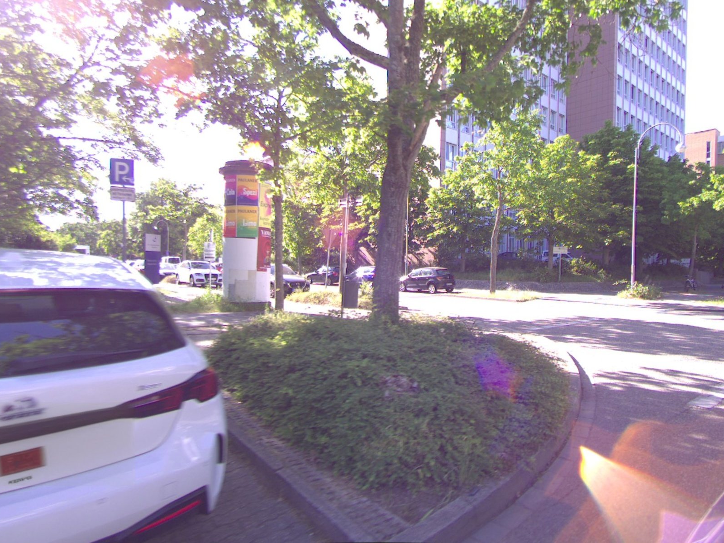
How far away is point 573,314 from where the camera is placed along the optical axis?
46.4 ft

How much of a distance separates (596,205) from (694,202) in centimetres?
497

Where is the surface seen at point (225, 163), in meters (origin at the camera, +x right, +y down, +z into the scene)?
(-3.85, -2.94, 12.78)

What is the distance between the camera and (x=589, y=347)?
27.2ft

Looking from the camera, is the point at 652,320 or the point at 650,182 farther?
the point at 650,182

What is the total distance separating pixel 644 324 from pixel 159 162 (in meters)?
16.7

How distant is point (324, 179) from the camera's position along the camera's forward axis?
1446 cm

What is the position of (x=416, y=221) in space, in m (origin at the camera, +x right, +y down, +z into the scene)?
(4.15, -3.63, 34.08)

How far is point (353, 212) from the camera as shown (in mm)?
37333

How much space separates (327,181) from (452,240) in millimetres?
17854

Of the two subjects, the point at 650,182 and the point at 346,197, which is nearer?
the point at 650,182

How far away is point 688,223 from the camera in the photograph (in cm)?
2761

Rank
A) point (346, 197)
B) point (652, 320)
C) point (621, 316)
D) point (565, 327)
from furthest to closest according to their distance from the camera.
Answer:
point (346, 197), point (621, 316), point (652, 320), point (565, 327)

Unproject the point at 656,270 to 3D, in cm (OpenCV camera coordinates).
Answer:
(2346, -9, 3482)

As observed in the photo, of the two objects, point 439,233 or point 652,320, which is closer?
point 652,320

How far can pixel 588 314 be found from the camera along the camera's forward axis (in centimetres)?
1426

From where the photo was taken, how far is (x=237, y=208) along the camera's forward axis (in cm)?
1255

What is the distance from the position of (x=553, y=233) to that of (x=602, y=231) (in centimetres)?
569

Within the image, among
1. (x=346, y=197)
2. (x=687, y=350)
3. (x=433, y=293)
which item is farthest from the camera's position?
(x=346, y=197)

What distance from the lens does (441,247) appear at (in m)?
31.3

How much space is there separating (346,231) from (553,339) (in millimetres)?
31345

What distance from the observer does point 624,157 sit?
2733cm

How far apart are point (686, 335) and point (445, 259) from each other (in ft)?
87.1
